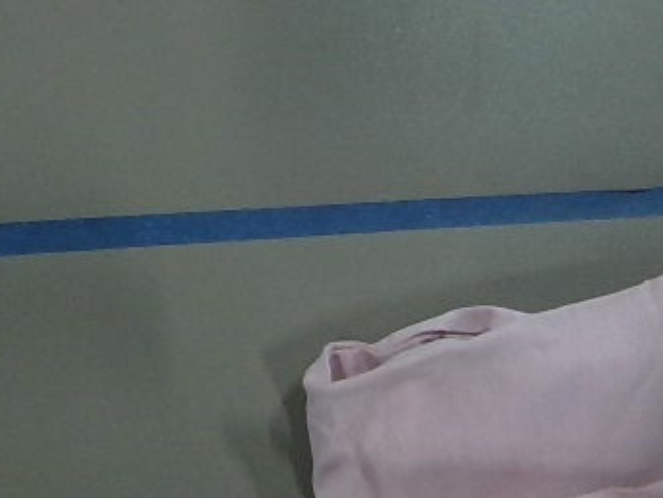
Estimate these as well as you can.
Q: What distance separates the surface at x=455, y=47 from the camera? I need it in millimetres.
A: 305
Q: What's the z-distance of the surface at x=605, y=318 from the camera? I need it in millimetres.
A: 293
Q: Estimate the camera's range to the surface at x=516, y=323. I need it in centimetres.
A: 28.7
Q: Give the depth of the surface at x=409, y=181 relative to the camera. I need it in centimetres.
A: 29.5
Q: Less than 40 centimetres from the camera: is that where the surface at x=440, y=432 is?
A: Yes.
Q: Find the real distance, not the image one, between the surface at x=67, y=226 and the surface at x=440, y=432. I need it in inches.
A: 5.1
